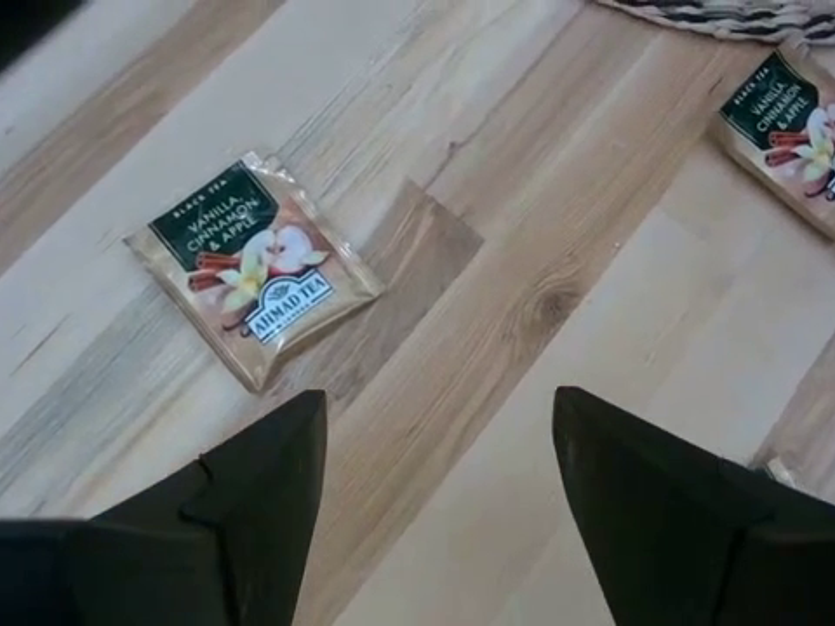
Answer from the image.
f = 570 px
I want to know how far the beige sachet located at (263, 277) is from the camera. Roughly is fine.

approx. 211 mm

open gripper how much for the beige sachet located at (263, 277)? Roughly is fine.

approx. 62 mm

